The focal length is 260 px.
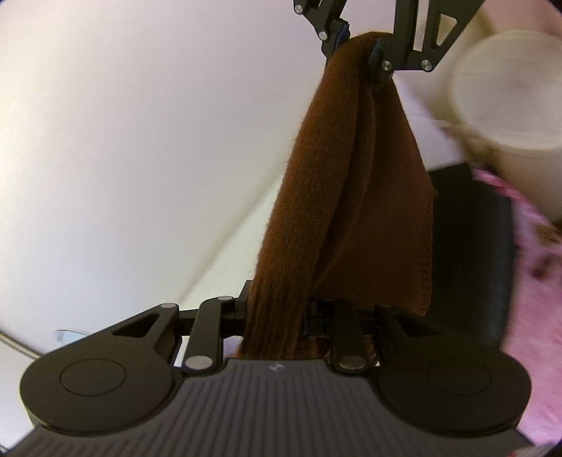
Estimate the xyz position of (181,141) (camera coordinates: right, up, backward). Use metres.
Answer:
(-0.261, 0.231, -0.659)

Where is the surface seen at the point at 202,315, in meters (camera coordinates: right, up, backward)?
(-0.027, -0.033, -0.089)

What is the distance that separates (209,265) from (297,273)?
769 mm

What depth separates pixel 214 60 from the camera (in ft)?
1.826

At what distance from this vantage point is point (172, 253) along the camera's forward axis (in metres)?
0.839

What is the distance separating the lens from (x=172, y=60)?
0.528m

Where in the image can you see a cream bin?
[509, 116]

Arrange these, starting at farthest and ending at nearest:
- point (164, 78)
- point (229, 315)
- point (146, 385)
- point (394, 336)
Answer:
point (164, 78)
point (229, 315)
point (394, 336)
point (146, 385)

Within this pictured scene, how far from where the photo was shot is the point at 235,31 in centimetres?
52.2

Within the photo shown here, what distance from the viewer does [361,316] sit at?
0.095 m

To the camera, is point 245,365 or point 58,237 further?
point 58,237

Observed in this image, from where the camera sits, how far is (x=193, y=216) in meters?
0.788

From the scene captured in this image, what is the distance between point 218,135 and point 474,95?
74.2cm

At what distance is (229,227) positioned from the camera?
0.822 meters

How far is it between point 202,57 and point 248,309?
0.662 metres

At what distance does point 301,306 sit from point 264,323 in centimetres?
1.7

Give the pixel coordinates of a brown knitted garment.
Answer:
[348, 197]

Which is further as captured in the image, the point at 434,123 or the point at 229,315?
the point at 434,123

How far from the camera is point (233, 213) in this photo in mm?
812
